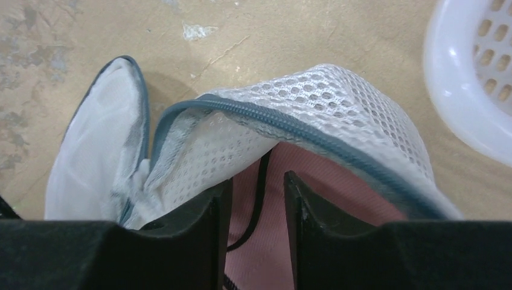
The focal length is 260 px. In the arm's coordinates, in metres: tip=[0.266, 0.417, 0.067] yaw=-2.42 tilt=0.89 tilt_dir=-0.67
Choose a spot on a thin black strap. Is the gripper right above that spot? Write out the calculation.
Thin black strap: pixel (261, 182)
Where the gripper would land: (267, 171)
Offset right in the picture: about -0.004 m
Offset up in the picture: about -0.008 m
Picture right, in the arm's axes = (cos(yaw), sin(yaw)) = (cos(-2.42), sin(-2.42)) = (-0.751, -0.661)
Picture up, in the arm's axes = (-sin(yaw), cos(yaw)) = (0.661, -0.751)
Move = offset right * picture right + offset up * picture up = -0.004 * (-0.751, -0.661) + (-0.008) * (0.661, -0.751) = (-0.002, 0.009) m
Goal = tip + move = (0.266, 0.417) + (-0.002, 0.009) = (0.264, 0.426) m
Length of the move = sqrt((-0.002)^2 + 0.009^2) = 0.009 m
Lined up (within 0.02 m)? 0.009 < 0.02, so yes
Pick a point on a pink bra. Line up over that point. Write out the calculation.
Pink bra: pixel (338, 182)
Where the gripper would land: (267, 171)
Offset right in the picture: about 0.047 m
Offset up in the picture: about -0.008 m
Picture right, in the arm's axes = (cos(yaw), sin(yaw)) = (cos(-2.42), sin(-2.42)) = (-0.751, -0.661)
Picture up, in the arm's axes = (-sin(yaw), cos(yaw)) = (0.661, -0.751)
Move = offset right * picture right + offset up * picture up = 0.047 * (-0.751, -0.661) + (-0.008) * (0.661, -0.751) = (-0.041, -0.025) m
Goal = tip + move = (0.266, 0.417) + (-0.041, -0.025) = (0.225, 0.392) m
Length of the move = sqrt((-0.041)^2 + (-0.025)^2) = 0.048 m
Already lined up (within 0.02 m)? 0.048 >= 0.02, so no
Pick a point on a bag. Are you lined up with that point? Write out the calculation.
Bag: pixel (314, 97)
Where the gripper would land: (267, 171)
Offset right in the picture: about 0.032 m
Offset up in the picture: about 0.037 m
Picture right, in the arm's axes = (cos(yaw), sin(yaw)) = (cos(-2.42), sin(-2.42)) = (-0.751, -0.661)
Picture up, in the arm's axes = (-sin(yaw), cos(yaw)) = (0.661, -0.751)
Move = offset right * picture right + offset up * picture up = 0.032 * (-0.751, -0.661) + 0.037 * (0.661, -0.751) = (0.000, -0.049) m
Goal = tip + move = (0.266, 0.417) + (0.000, -0.049) = (0.266, 0.368) m
Length of the move = sqrt(0.000^2 + (-0.049)^2) = 0.049 m
Lined up (within 0.02 m)? 0.049 >= 0.02, so no
